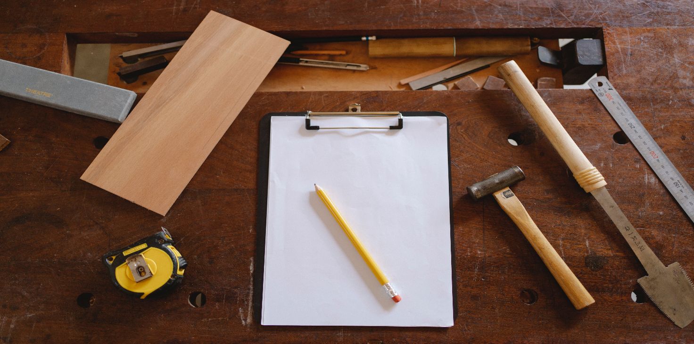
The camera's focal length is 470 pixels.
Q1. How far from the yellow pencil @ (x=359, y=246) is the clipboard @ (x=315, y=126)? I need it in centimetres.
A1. about 16.0 cm

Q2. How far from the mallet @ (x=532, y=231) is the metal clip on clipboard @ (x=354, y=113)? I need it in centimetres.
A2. about 25.5 cm

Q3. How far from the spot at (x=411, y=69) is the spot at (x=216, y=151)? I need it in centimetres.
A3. about 28.9 cm

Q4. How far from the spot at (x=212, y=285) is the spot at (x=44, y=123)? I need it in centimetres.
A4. about 30.1 cm

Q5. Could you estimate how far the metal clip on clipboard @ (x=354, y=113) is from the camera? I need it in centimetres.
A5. about 58.8 cm

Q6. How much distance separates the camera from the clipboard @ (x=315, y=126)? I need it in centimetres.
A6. about 58.7 cm

